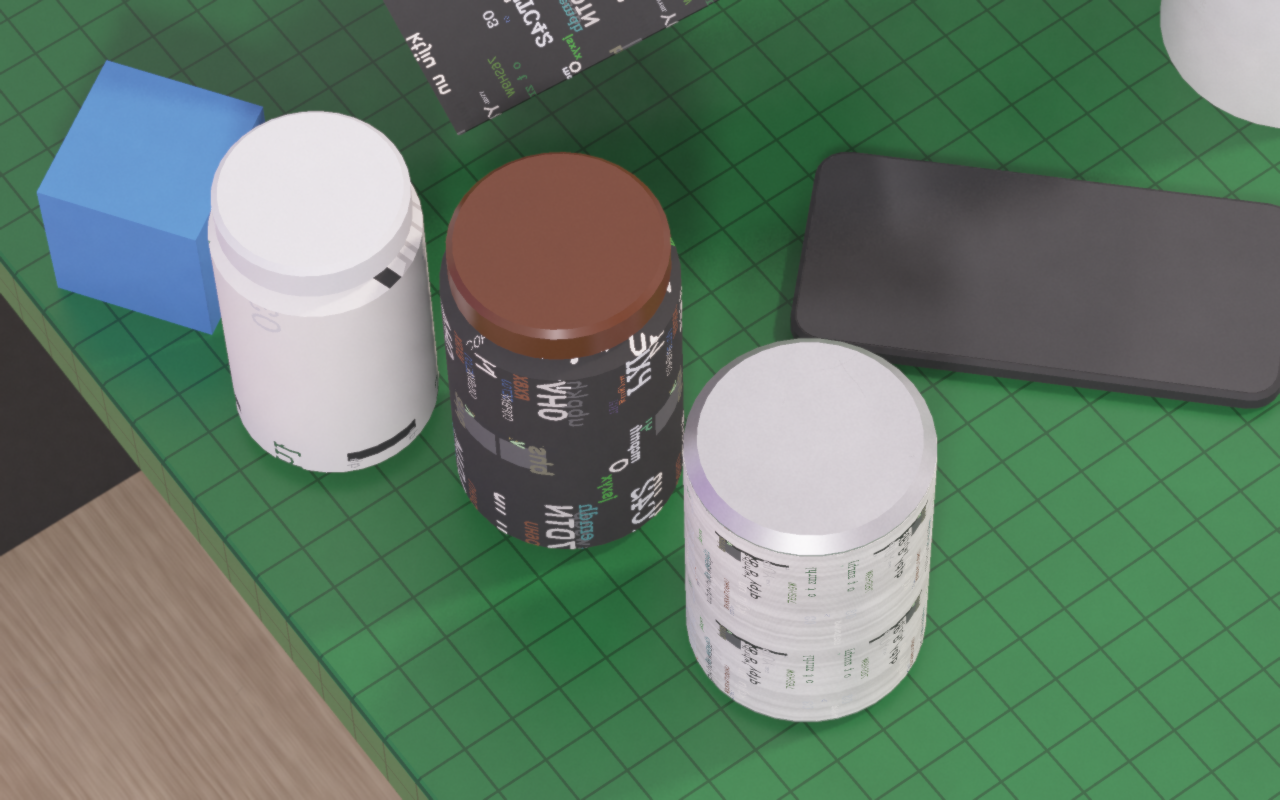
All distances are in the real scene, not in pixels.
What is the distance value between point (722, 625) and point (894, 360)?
14.0cm

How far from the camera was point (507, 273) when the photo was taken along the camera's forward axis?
1.377m

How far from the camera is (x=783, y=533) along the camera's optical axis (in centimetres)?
134.6

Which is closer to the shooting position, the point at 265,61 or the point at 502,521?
the point at 502,521

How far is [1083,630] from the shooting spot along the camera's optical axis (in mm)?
1453

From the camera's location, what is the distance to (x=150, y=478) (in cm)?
151.8

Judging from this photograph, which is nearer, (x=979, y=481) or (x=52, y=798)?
(x=979, y=481)

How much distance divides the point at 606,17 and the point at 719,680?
0.698 feet

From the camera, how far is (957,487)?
1.481 meters

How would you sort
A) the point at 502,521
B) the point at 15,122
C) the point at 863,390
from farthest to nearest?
1. the point at 15,122
2. the point at 502,521
3. the point at 863,390

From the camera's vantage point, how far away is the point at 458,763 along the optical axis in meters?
1.432

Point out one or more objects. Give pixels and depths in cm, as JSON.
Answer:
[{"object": "block", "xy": [142, 194], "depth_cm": 148.0}, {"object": "phone", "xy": [1044, 279], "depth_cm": 151.2}]

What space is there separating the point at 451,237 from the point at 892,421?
5.57 inches

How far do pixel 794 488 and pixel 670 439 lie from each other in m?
0.100

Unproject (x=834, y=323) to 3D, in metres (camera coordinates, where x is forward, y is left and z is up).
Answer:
(1.505, -0.062, 0.025)

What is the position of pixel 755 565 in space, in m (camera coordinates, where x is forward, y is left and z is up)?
(1.359, -0.033, -0.048)

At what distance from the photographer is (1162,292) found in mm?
1509

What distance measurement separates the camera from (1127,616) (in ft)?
4.775
